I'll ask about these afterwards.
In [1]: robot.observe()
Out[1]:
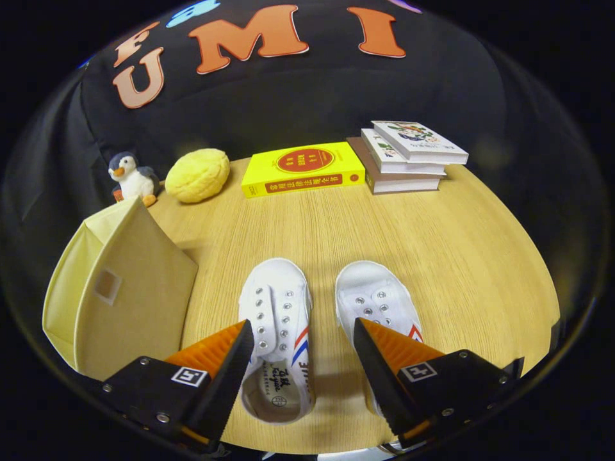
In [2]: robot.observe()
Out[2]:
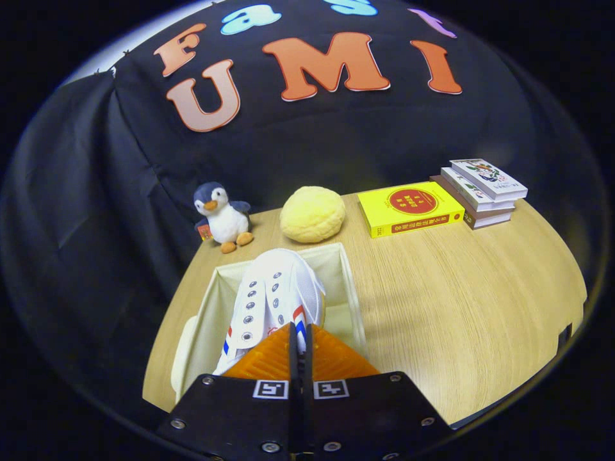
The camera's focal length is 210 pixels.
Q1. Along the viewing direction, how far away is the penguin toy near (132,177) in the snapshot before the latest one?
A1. 448 mm

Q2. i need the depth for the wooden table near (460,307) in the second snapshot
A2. 276 mm

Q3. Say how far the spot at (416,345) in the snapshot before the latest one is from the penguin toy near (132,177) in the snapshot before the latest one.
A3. 731 mm

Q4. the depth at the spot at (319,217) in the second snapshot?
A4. 479 mm

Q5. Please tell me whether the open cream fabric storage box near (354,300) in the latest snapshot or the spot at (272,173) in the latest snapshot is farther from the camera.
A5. The spot at (272,173) in the latest snapshot

